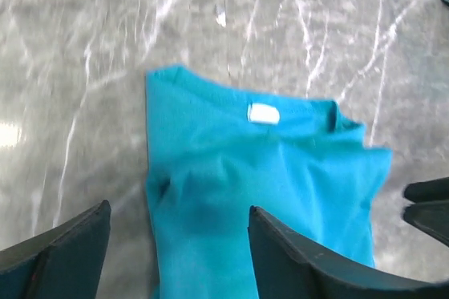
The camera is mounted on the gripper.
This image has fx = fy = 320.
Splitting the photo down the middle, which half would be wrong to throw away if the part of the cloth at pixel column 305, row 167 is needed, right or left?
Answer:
right
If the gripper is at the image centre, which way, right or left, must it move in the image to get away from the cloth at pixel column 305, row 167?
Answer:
left
